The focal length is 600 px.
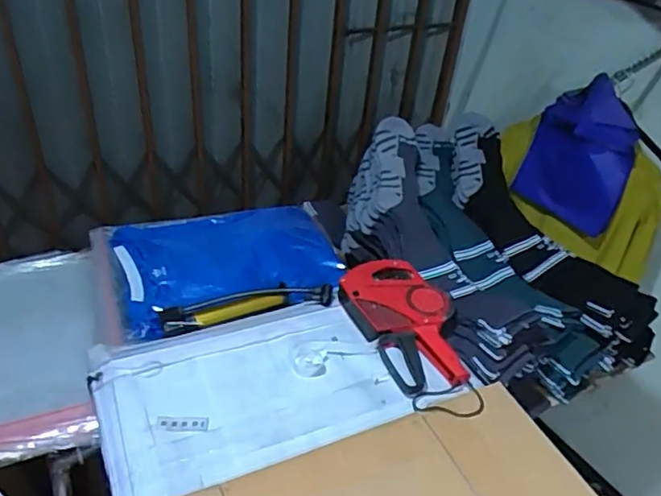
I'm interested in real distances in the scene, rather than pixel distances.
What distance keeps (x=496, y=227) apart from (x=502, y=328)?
36.7 cm

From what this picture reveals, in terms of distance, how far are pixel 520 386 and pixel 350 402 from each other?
337 mm

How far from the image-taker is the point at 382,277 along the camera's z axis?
0.881 metres

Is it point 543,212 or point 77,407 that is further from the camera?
point 543,212

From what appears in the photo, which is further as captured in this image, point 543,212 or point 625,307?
point 543,212

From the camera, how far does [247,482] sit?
0.651 m

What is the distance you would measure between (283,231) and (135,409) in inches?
16.80

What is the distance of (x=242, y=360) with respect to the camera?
0.789 meters

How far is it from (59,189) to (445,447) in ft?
4.760

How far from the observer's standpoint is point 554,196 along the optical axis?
59.10 inches

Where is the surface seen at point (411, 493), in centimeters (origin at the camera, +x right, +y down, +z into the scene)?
(9.1, 27.3, 66.7)

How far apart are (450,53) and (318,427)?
1.767 meters

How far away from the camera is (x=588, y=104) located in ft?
4.272

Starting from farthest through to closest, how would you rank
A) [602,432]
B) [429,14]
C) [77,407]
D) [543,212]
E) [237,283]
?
[429,14] → [602,432] → [543,212] → [237,283] → [77,407]

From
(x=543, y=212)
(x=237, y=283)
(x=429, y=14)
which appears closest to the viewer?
(x=237, y=283)

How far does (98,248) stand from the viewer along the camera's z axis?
0.997 m

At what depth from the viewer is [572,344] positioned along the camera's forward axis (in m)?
0.937

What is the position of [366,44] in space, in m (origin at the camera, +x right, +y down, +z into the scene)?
(0.123, -0.693, 2.040)

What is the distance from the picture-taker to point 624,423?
1.702 m

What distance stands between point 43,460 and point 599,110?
48.93 inches

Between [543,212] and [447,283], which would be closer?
[447,283]

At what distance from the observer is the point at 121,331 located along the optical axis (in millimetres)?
827

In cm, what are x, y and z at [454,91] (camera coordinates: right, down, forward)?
(44.6, -56.3, 215.2)
